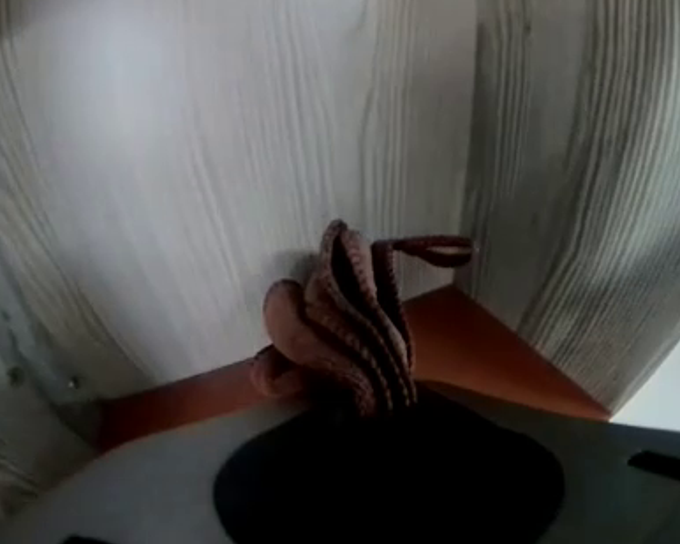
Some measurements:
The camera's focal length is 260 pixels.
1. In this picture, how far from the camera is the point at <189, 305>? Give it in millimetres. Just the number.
129
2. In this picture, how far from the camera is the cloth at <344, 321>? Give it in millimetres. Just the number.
95
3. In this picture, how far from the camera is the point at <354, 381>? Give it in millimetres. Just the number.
90
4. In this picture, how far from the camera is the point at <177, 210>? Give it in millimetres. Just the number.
106
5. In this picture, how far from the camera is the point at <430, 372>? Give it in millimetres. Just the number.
132
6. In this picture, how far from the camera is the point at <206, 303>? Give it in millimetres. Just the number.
132
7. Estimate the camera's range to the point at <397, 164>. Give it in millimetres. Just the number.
127
